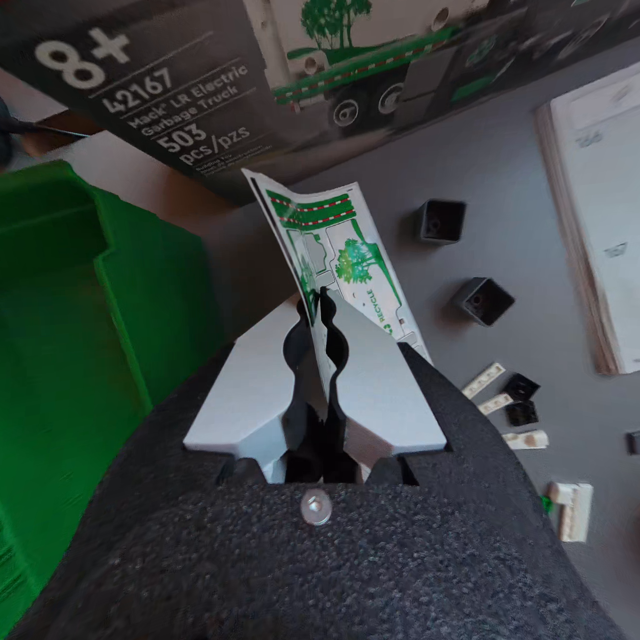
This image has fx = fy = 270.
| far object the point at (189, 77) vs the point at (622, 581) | the point at (622, 581) |
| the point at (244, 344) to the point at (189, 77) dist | 8.3 cm |
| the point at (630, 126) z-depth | 15.5 cm |
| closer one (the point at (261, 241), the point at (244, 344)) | the point at (244, 344) |
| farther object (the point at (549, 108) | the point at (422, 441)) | the point at (549, 108) |
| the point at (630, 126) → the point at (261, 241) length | 23.2 cm |
